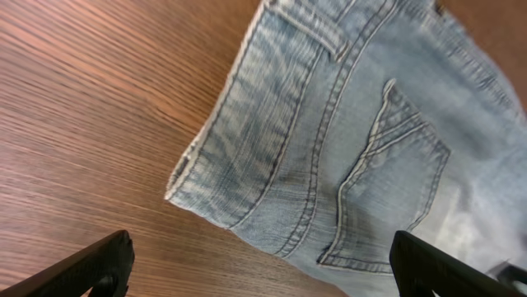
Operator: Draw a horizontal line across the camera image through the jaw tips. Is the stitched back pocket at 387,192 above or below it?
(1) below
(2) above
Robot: (2)
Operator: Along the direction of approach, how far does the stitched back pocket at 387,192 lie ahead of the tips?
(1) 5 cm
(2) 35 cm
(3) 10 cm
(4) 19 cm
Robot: (3)
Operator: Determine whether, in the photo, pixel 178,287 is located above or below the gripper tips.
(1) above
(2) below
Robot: (2)
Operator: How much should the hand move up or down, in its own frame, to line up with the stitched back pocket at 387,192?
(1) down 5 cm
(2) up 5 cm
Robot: (1)
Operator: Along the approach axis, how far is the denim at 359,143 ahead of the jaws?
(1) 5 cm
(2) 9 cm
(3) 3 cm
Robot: (2)
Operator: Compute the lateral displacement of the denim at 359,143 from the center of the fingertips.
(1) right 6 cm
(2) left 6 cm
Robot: (1)
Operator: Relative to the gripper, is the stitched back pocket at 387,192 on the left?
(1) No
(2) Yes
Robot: (1)
